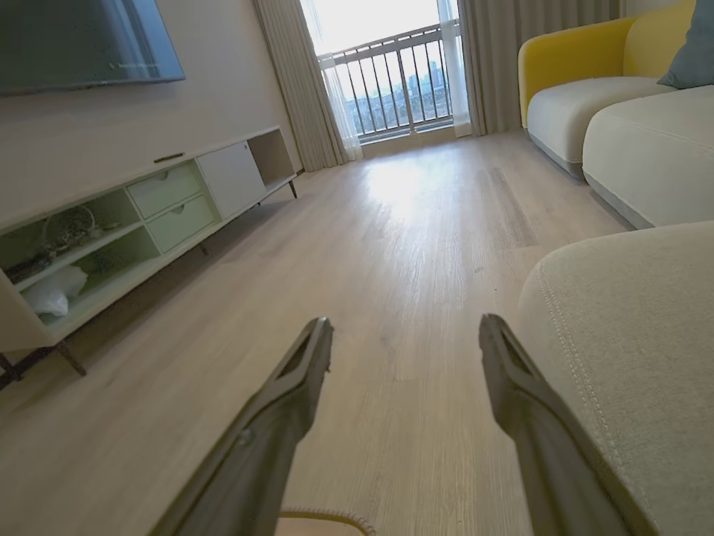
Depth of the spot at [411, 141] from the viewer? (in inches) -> 138.7 in
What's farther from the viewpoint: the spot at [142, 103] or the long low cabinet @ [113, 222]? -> The spot at [142, 103]
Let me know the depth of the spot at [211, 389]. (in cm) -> 101.2 cm
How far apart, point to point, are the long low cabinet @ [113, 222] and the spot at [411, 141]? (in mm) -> 2680 mm
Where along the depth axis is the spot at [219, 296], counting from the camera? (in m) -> 1.546 m
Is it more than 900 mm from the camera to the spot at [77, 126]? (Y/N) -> Y
